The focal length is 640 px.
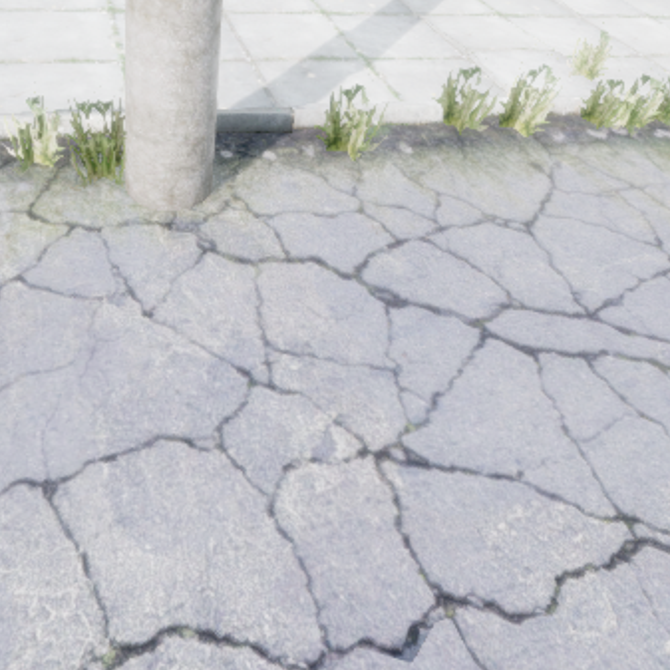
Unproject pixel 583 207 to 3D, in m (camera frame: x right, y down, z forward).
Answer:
(1.54, -0.83, 4.10)

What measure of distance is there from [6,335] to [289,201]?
5.51 feet

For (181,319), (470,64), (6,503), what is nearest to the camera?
(6,503)

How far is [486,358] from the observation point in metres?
3.06

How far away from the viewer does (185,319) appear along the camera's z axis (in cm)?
285

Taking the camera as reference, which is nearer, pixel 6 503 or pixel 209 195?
pixel 6 503

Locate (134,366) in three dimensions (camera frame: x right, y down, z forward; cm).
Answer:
(-84, 12, 263)

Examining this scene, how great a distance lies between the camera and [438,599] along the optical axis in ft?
7.57

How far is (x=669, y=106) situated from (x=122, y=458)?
4922 millimetres

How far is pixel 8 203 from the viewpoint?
3.12 m

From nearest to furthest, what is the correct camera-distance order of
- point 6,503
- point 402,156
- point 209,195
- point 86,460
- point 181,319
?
point 6,503 → point 86,460 → point 181,319 → point 209,195 → point 402,156

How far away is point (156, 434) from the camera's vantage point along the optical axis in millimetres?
2458

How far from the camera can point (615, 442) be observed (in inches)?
114

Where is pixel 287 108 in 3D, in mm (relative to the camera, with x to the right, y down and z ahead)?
(-320, -1517, 4023)

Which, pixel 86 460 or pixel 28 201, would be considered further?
pixel 28 201

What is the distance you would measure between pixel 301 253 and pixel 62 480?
62.8 inches

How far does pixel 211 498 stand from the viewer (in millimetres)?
2349

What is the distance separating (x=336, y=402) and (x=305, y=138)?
2083 millimetres

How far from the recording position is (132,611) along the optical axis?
6.78ft

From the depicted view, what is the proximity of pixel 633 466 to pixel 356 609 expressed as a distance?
1.32 metres

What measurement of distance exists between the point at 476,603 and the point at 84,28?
4.73 metres

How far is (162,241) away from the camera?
10.4 feet

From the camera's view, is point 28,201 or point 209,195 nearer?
point 28,201
